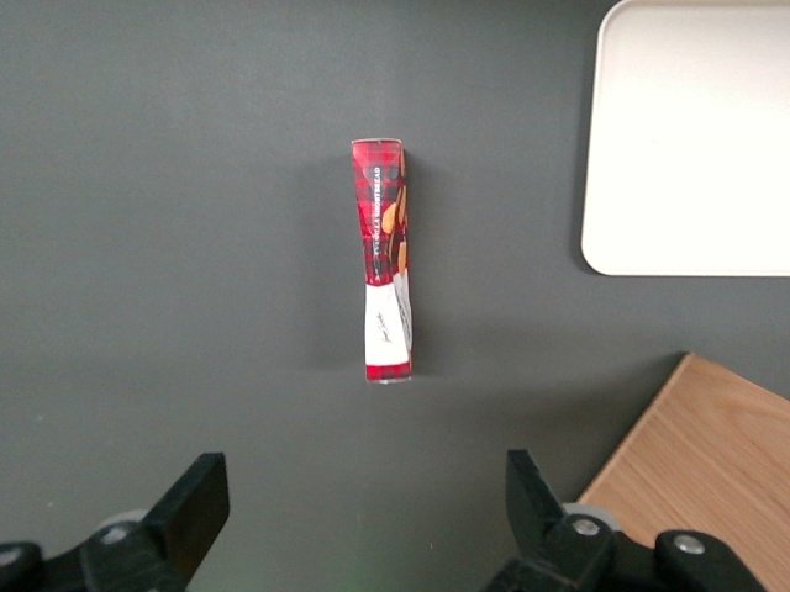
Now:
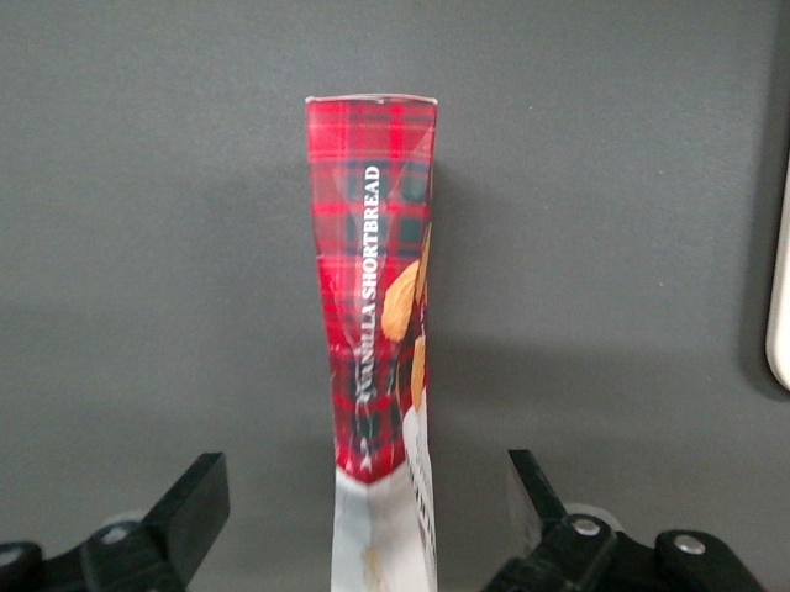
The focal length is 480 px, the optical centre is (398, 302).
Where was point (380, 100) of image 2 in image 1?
[380, 141]
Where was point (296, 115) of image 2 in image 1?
[339, 131]
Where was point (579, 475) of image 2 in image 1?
[488, 315]
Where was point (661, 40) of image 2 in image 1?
[522, 87]
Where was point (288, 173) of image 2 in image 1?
[335, 161]
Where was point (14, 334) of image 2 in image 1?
[200, 247]
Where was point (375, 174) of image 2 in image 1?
[378, 170]
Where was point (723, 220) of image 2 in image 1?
[558, 179]
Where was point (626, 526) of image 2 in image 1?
[514, 341]
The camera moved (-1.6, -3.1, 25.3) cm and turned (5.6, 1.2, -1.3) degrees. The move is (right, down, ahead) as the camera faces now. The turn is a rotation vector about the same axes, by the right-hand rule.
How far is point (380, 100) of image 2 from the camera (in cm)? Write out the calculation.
Same point in image 1: (380, 141)
Lens distortion: small
Without the rotation = (380, 141) rotated by (-5.6, -1.2, 1.3) degrees = (374, 191)
Disparity in y = 191 - 100 = 91 px
Pixels from centre = 191 - 302 = -111 px
Depth = (focal length · move down - pixels from centre · move ahead) / disparity = (480 · (-3.1) - (-111) · 25.3) / 91 = (-1488 - (-2808.3)) / 91 = 1320.3 / 91 = 14.5 cm
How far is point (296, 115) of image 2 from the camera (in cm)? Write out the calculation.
Same point in image 1: (339, 131)
Lens distortion: small
Without the rotation = (339, 131) rotated by (-5.6, -1.2, 1.3) degrees = (334, 181)
Disparity in y = 181 - 115 = 66 px
Pixels from centre = 181 - 302 = -121 px
Depth = (focal length · move down - pixels from centre · move ahead) / disparity = (480 · (-3.1) - (-121) · 25.3) / 66 = (-1488 - (-3061.3)) / 66 = 1573.3 / 66 = 23.8 cm
